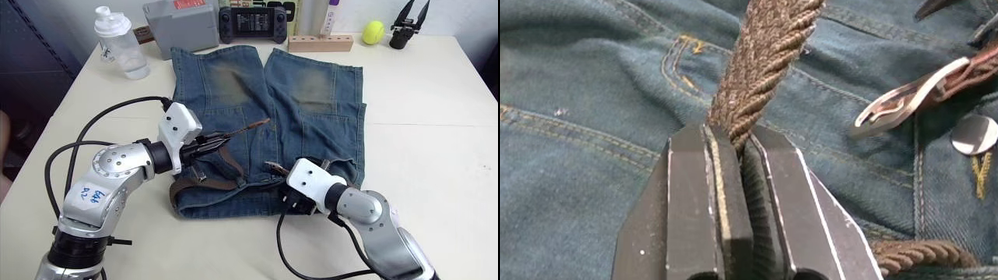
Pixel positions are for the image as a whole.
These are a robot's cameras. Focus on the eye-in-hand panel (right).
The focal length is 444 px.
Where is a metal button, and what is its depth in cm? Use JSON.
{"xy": [976, 134], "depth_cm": 17.7}
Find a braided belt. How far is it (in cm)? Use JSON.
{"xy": [781, 30], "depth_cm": 9.2}
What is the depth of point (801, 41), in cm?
8.9
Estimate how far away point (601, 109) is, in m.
0.24
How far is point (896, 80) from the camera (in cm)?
22.3
